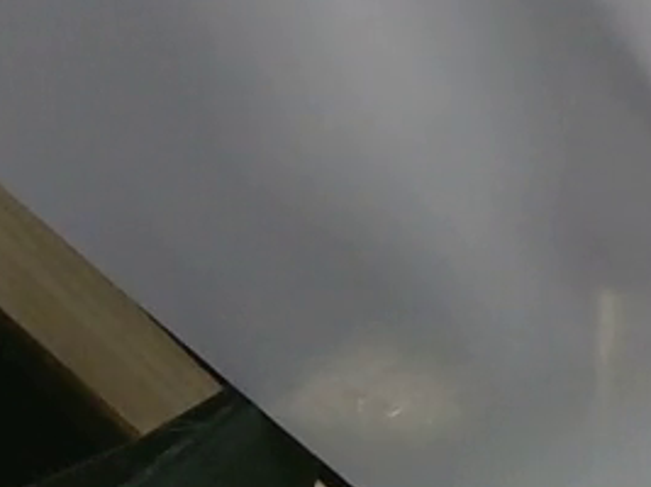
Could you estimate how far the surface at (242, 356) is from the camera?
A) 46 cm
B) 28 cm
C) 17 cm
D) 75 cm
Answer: C)
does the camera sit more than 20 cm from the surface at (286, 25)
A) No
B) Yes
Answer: A)
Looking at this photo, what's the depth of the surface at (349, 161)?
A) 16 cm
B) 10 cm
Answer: A)
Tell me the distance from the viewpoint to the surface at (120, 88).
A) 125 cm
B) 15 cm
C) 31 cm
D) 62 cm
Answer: B)
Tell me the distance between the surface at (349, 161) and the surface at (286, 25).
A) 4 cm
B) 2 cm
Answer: B)
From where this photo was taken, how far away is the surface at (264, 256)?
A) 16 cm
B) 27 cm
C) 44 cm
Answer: A)
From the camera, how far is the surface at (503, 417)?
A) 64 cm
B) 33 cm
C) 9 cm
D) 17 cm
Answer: D)
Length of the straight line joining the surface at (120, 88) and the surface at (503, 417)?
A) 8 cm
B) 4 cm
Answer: A)
